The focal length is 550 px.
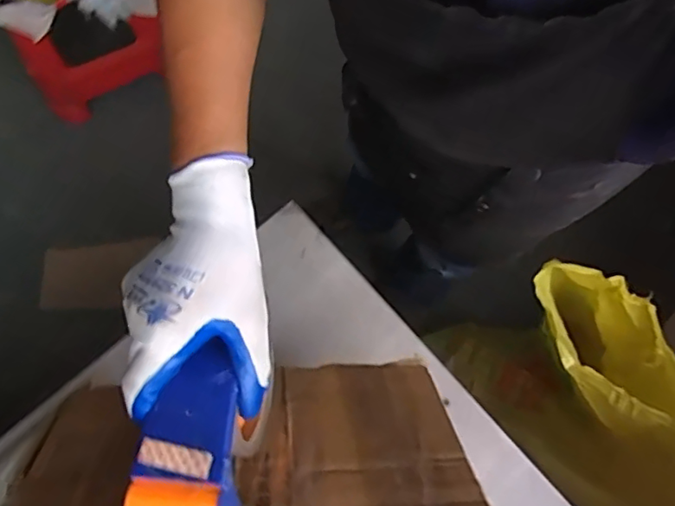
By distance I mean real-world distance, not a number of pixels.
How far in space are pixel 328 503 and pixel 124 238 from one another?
1.153 meters

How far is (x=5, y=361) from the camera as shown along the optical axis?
53.67 inches

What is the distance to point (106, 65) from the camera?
51.78 inches

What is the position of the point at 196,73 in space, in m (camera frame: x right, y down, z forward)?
(-0.101, -0.128, 0.365)

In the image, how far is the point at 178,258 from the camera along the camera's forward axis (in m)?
0.356

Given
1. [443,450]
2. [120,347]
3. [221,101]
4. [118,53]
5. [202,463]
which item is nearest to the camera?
[202,463]

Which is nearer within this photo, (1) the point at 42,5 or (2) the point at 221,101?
(2) the point at 221,101

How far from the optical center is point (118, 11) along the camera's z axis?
3.809ft

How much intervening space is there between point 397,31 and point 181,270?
0.197 meters

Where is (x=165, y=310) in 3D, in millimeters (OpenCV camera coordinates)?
(-106, 33, 337)

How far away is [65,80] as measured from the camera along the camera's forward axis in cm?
125.6

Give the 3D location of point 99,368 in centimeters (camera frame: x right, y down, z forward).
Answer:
(-27.6, 12.8, 63.8)

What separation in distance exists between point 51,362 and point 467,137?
1348 mm

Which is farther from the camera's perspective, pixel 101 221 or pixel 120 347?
pixel 101 221

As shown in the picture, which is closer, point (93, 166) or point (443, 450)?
point (443, 450)

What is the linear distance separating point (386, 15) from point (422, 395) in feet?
1.056

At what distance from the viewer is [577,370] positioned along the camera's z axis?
0.803 meters

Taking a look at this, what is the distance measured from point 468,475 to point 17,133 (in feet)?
5.373

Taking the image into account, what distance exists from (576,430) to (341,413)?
73.6cm

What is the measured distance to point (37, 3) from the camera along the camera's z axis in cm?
105.6

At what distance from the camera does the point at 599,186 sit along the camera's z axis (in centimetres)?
54.2

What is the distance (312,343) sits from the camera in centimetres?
65.3

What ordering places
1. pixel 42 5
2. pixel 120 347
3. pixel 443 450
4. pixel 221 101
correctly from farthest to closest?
pixel 42 5
pixel 120 347
pixel 443 450
pixel 221 101
